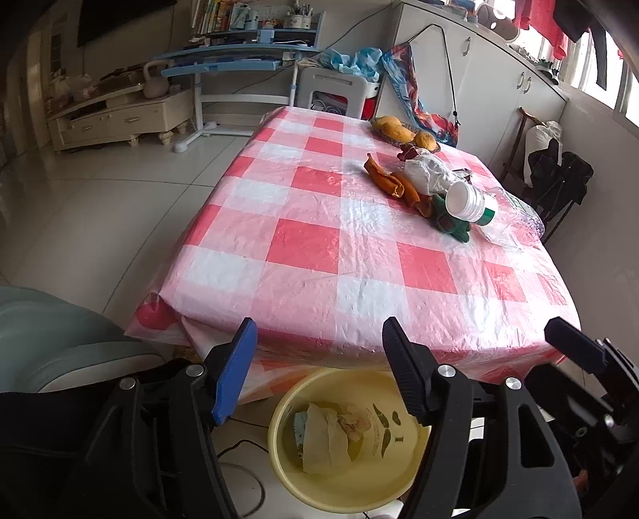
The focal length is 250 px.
Identify the one closer to the camera: the tabletop located at <360, 256> or the point at <396, 324>. Answer: point at <396, 324>
What's the range from the camera to the point at <391, 405> (centimeters)? No need to be exact. Number only. Answer: 33
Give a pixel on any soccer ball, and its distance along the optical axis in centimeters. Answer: Can't see any soccer ball
If I'm looking through this camera, how far away is the point at <249, 151> (centimeters)? No need to be exact. Number only. Answer: 30
Where in the image can you see a crumpled plastic bag? Answer: <429, 172>
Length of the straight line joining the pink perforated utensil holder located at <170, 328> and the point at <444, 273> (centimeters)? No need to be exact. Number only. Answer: Not in frame
